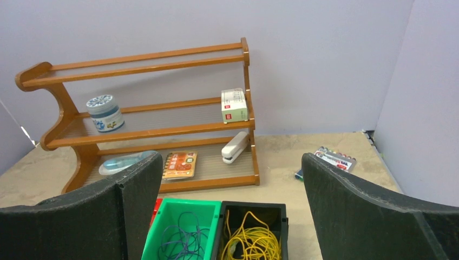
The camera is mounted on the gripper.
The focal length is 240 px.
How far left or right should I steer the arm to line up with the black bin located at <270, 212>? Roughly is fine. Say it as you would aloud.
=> right by seven centimetres
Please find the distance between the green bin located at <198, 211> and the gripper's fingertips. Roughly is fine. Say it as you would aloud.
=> thirty-five centimetres
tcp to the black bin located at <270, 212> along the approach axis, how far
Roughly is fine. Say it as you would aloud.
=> eight centimetres
